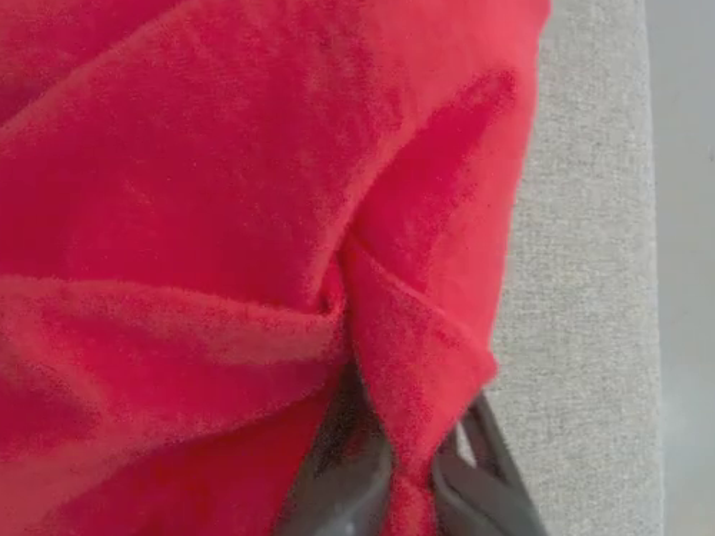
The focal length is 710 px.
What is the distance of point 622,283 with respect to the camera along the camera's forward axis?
8.57 inches

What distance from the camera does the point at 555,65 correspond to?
0.21 metres

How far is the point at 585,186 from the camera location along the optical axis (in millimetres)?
214

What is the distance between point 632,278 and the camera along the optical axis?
220 mm

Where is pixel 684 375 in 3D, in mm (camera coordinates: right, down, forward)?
(302, 99, 638)

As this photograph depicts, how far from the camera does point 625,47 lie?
0.762ft

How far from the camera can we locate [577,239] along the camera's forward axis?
0.689ft

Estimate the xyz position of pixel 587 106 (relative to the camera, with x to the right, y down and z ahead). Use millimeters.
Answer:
(71, -50, 218)

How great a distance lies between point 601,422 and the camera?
0.21 m

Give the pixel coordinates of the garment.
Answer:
[79,222]

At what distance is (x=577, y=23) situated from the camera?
0.725 feet
